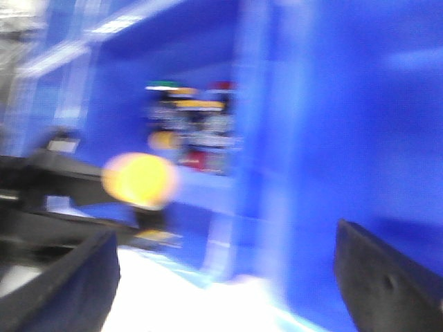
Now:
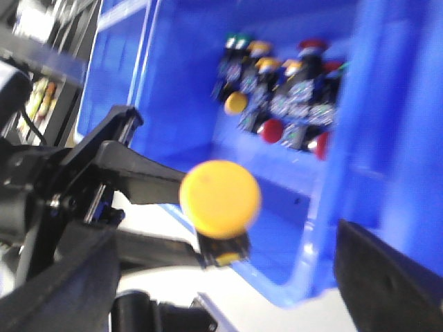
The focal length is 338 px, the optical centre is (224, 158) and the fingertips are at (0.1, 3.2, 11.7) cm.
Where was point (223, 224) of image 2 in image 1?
[152, 198]
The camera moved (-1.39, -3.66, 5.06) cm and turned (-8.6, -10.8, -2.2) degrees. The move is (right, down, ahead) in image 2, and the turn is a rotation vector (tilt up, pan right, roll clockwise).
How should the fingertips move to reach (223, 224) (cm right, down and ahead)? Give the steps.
Match in image 1: (152, 198)
Lens distortion: small
With the camera's turn undone = (152, 198) rotated by (8.6, 10.8, 2.2) degrees = (217, 145)
Shift in y = 145 - 224 = -79 px
Pixels from centre = 145 - 158 = -13 px
Depth = (focal length · move down - pixels from centre · move ahead) / shift = (338 · (-3.66) - (-13) · 5.06) / (-79) = (-1237.08 - (-65.78)) / (-79) = -1171.3 / (-79) = 14.8 cm
Right of the camera = (x - centre x) · depth / focal length = (223 - 224) · 14.8 / 338 = 0.0 cm
Down from the camera = (y - centre y) · depth / focal length = (224 - 158) · 14.8 / 338 = 2.9 cm
From the fingertips = (right, down, depth) - fingertips = (0.0, 2.9, 14.8) - (0.1, 3.2, 11.7) = (-0.1, -0.3, 3.1) cm
Is that point where the fingertips would close? no
